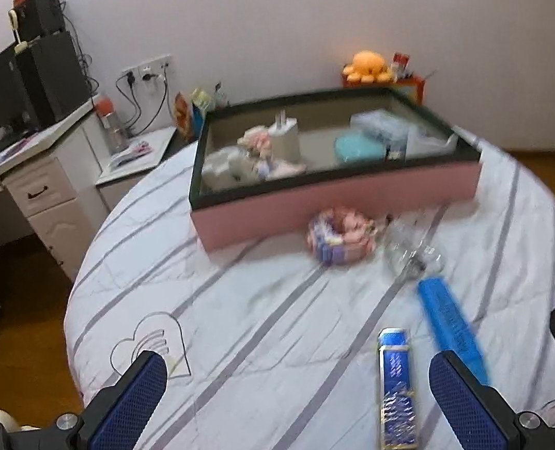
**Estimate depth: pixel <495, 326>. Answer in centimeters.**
approx. 18 cm

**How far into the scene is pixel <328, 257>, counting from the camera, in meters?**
approx. 0.25 m

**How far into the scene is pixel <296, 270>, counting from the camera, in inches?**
approx. 10 in

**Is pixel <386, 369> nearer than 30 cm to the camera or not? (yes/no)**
yes

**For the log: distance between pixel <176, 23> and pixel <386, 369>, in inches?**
approx. 57 in

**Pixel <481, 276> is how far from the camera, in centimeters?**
approx. 21 cm

